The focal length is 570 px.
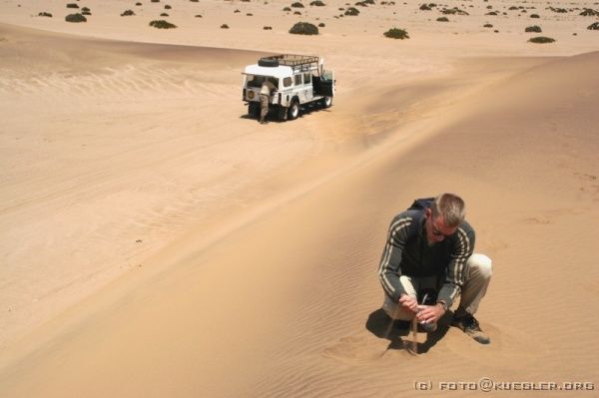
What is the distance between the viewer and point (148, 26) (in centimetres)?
4153

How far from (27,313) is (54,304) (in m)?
0.32

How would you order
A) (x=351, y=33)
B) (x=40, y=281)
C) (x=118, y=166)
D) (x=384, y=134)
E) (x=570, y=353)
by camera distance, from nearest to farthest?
(x=570, y=353) → (x=40, y=281) → (x=118, y=166) → (x=384, y=134) → (x=351, y=33)

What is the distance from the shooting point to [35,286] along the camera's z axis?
782 cm

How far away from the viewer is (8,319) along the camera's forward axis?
6953mm

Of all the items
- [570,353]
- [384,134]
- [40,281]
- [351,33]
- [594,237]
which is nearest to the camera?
[570,353]

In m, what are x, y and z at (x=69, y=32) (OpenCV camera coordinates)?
(-14.92, -10.81, 37.22)

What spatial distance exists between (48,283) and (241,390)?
192 inches

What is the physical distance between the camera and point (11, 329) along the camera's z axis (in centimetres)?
671

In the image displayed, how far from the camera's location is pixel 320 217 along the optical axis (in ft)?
27.6

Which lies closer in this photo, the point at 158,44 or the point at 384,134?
the point at 384,134

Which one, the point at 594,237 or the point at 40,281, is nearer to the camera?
the point at 594,237

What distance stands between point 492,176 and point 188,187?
236 inches

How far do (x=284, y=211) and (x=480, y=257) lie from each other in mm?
5263

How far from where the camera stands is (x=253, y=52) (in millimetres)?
30797

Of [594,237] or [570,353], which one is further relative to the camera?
[594,237]

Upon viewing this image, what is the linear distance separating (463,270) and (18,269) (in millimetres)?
6791

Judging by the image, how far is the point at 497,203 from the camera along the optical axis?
8141 mm

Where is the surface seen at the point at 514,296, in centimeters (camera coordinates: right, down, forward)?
(195, 89, 521)

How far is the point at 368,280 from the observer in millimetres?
5719

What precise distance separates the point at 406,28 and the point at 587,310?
43.6m

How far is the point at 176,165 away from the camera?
13.4m

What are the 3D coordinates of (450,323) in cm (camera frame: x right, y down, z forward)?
(121, 100, 460)
